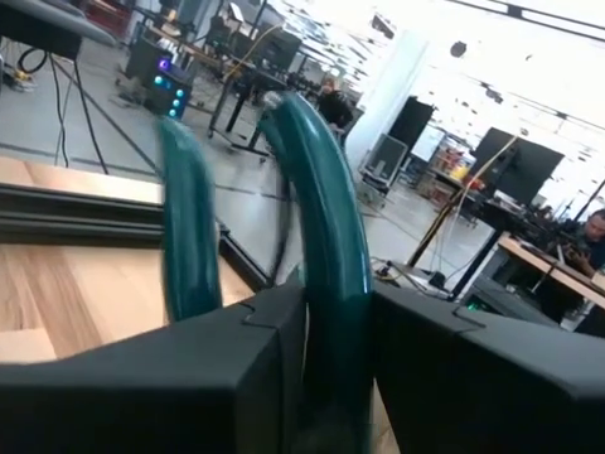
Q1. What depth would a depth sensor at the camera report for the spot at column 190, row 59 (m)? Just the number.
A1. 4.79

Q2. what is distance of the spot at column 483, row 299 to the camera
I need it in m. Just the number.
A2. 2.30

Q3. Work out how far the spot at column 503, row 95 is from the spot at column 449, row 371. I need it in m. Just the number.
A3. 4.50

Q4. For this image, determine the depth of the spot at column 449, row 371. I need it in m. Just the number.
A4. 0.06

